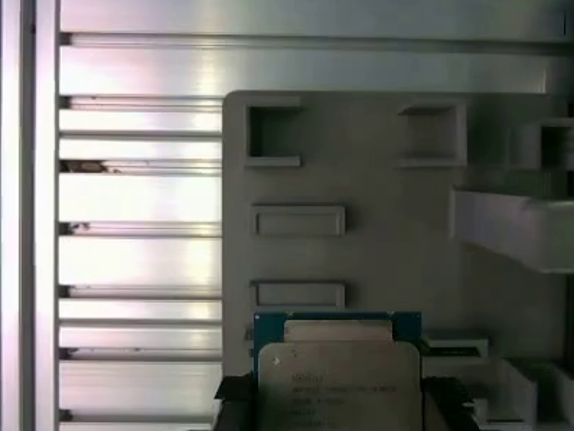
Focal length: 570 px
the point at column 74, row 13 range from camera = 34.9 cm
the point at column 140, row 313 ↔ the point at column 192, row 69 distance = 15.6 cm
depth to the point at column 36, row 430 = 37.1 cm
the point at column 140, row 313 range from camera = 36.7 cm
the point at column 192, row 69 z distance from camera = 35.2 cm
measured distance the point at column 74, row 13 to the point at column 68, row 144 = 8.1 cm
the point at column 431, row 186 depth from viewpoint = 35.2 cm
